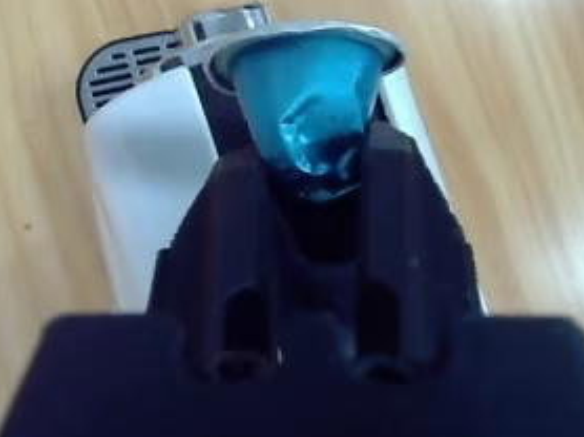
Question: distance from camera to point (553, 95)?
[A] 3458 millimeters
[B] 452 millimeters
[C] 1754 millimeters
[D] 890 millimeters
Answer: B

Question: Tell me the distance between the camera and point (566, 257).
[A] 266 millimeters
[B] 96 millimeters
[C] 442 millimeters
[D] 160 millimeters
Answer: C

Question: Point (82, 206) is how far from the camera?
[A] 1585 millimeters
[B] 349 millimeters
[C] 744 millimeters
Answer: B

Question: Please tell me the depth of point (509, 213) as seen from the camera.
[A] 681 millimeters
[B] 432 millimeters
Answer: B

Question: Which one is more in the foreground, point (135, 45) or point (360, 11)?
[A] point (135, 45)
[B] point (360, 11)
Answer: A

